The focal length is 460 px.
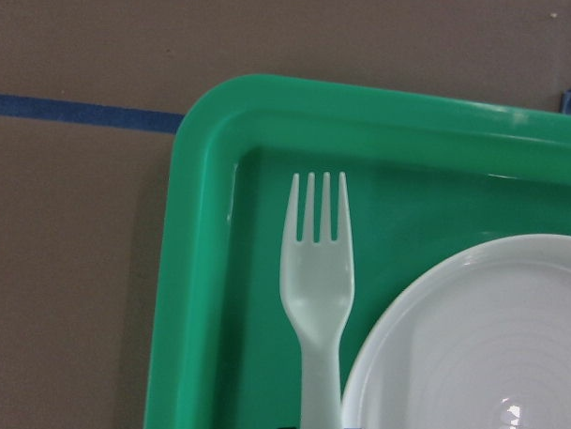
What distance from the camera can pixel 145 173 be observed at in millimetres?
230

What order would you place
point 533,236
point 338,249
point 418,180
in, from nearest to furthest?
point 338,249, point 533,236, point 418,180

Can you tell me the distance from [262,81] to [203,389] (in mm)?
136

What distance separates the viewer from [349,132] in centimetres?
19.4

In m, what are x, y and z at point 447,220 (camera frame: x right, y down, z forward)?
(0.077, 0.003, 0.213)

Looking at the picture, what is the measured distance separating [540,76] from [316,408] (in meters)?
0.190

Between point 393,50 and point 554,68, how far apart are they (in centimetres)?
8.2

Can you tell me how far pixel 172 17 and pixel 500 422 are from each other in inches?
9.81

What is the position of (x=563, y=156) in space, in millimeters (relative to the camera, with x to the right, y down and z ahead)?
(121, -26, 189)

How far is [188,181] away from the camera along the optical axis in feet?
0.617

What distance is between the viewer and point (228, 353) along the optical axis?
214 millimetres

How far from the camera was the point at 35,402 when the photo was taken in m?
0.231

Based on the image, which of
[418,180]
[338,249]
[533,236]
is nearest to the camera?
[338,249]

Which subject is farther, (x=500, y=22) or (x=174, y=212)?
(x=500, y=22)

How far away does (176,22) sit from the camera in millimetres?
229

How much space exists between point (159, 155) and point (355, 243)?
0.104 m

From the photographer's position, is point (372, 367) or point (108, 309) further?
point (108, 309)

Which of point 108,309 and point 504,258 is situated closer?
point 504,258

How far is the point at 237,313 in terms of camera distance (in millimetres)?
214

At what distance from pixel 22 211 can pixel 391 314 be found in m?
0.181

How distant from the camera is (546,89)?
0.715 ft

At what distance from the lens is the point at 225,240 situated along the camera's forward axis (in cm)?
21.4

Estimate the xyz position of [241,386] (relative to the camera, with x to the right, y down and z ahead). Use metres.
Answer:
(-0.020, 0.079, 0.214)
